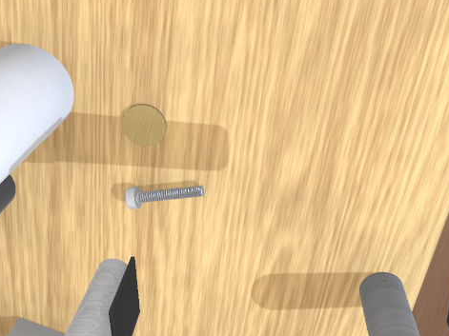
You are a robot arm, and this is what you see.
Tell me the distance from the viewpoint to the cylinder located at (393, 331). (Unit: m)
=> 0.247 m
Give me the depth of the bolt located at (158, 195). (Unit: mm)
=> 268 mm
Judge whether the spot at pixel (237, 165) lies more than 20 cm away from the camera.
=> yes
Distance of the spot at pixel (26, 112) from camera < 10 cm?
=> no
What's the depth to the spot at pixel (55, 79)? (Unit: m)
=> 0.238 m
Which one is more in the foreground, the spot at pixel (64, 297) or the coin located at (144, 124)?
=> the coin located at (144, 124)
